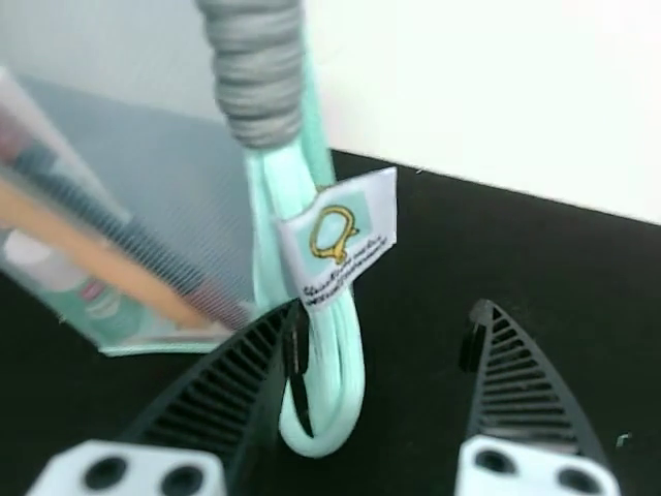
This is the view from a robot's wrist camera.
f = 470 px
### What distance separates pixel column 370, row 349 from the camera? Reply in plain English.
The distance from the camera to pixel column 370, row 349 is 26.4 centimetres.

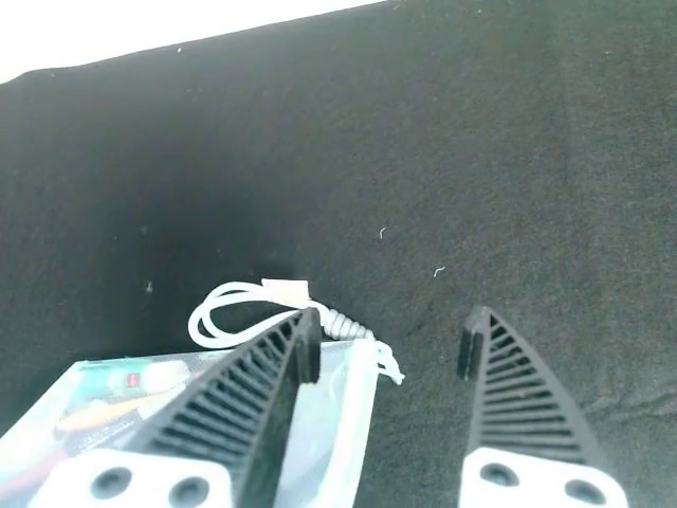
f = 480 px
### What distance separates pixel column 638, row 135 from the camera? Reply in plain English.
The distance from the camera to pixel column 638, row 135 is 31.2 centimetres.

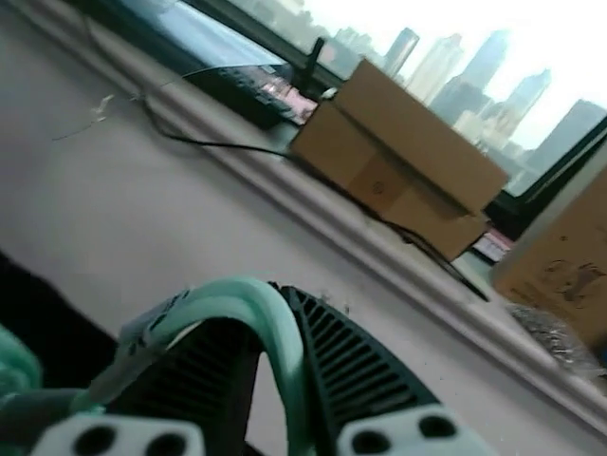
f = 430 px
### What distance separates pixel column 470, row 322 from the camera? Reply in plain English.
The distance from the camera to pixel column 470, row 322 is 34.2 centimetres.

